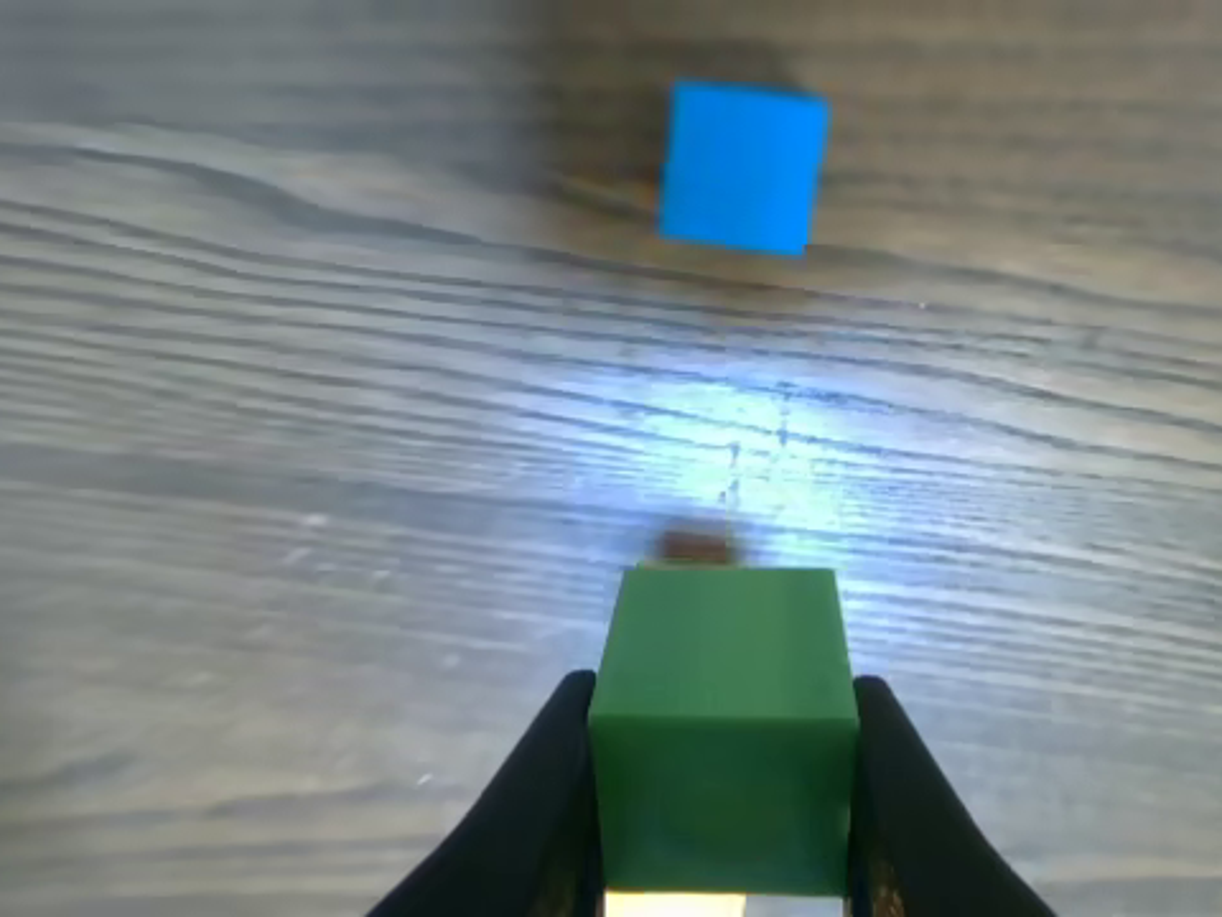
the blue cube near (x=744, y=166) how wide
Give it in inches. Approx. 1 inch.
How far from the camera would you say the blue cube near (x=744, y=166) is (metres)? Approx. 0.14 metres.
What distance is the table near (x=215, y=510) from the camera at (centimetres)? Approx. 20 centimetres.
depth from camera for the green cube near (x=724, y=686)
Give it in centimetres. Approx. 8 centimetres.
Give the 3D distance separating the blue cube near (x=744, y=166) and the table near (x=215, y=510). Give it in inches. Approx. 6 inches.
